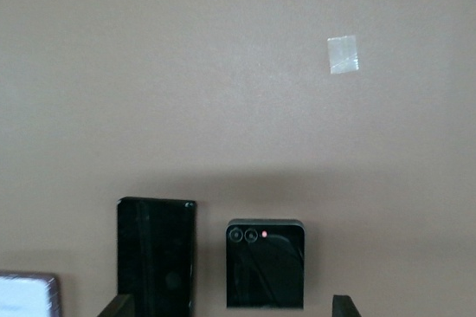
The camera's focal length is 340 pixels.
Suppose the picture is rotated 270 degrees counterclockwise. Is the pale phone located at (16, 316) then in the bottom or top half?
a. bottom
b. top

b. top

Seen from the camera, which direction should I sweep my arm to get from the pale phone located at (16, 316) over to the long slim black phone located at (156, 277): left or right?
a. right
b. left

a. right

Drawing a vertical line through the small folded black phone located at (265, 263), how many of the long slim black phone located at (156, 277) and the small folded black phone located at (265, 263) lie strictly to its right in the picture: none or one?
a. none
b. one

a. none

